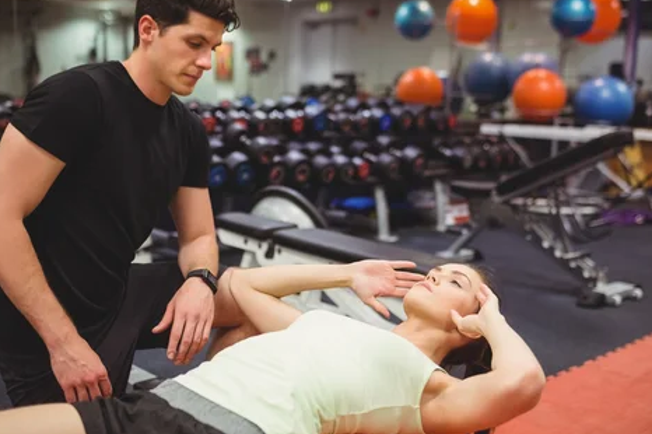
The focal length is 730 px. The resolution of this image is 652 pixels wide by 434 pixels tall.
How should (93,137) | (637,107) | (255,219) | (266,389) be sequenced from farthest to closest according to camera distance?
1. (637,107)
2. (255,219)
3. (93,137)
4. (266,389)

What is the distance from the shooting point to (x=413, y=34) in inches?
261

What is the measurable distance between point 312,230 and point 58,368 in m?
1.56

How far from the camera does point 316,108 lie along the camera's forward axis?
17.7 feet

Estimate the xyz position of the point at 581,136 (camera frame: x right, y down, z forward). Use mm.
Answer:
(2216, -698, 6297)

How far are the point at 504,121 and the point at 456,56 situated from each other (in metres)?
3.31

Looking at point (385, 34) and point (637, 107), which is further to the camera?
point (385, 34)

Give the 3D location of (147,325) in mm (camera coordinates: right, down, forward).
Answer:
(-406, 247, 1665)

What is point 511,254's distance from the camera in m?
5.10

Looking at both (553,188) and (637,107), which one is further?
(637,107)

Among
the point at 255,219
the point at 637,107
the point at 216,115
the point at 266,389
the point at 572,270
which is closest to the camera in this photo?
the point at 266,389

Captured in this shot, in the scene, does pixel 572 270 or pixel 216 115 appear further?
pixel 216 115

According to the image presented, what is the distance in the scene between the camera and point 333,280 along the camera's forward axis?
1610 mm

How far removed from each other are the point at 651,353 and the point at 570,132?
3640 mm

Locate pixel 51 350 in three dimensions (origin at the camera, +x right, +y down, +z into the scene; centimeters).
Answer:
(-53, 26, 140)

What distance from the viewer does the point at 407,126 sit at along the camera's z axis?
5.80m

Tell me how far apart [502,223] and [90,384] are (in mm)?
3184

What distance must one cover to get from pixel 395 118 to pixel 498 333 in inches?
177

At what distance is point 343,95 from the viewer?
6.43 metres

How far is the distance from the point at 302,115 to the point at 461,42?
194 cm

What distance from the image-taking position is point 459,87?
9112 mm

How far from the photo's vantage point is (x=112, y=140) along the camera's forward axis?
1480 millimetres

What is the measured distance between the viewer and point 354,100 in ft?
19.1
